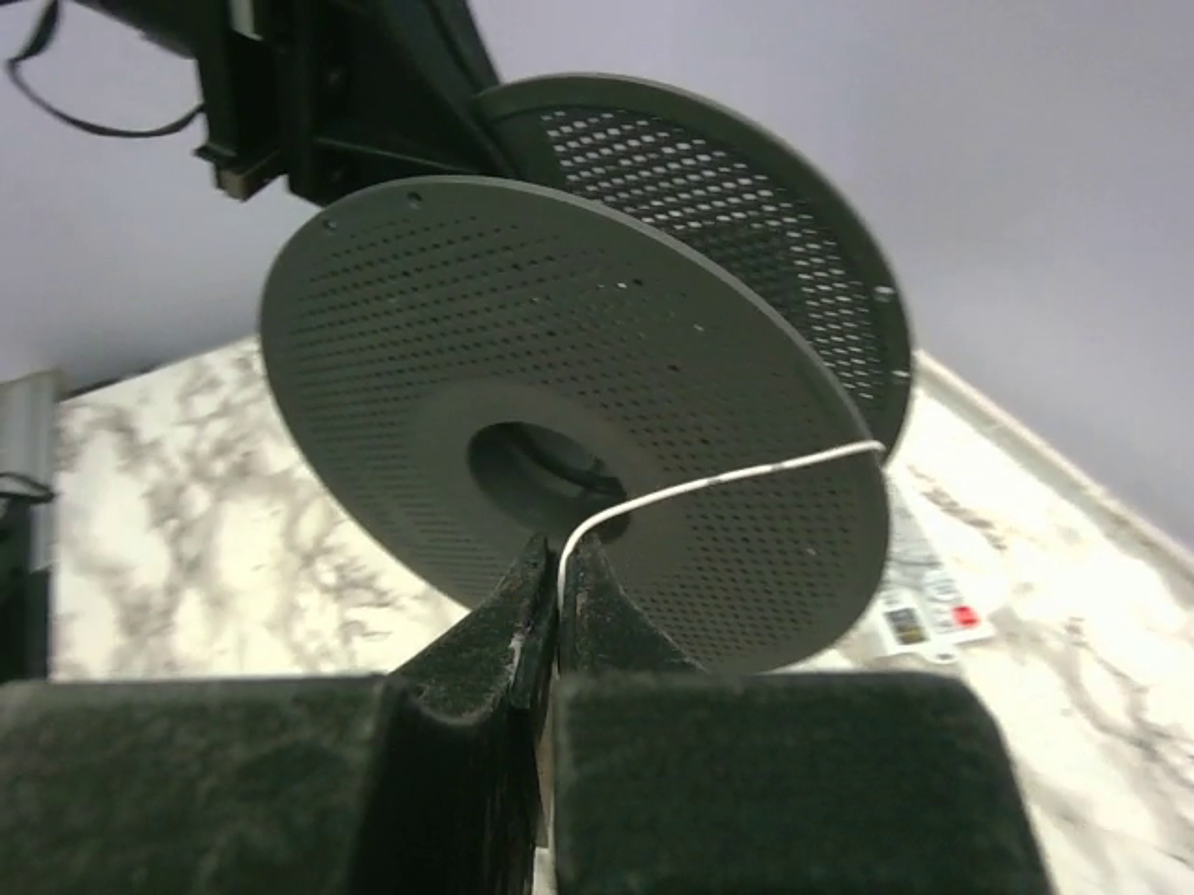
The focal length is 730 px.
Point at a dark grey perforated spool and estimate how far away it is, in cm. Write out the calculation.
Pixel: (648, 150)
Endpoints: (545, 78), (909, 350)
Size in the image = √((909 − 545)² + (350 − 78)²) = 454 px
Actual size ≈ 13.5 cm
Depth = focal length × actual size ÷ size in the image = 730 × 13.5 ÷ 454 = 21.7 cm
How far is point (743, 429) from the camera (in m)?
0.176
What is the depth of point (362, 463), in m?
0.240
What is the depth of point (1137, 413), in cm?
51.6
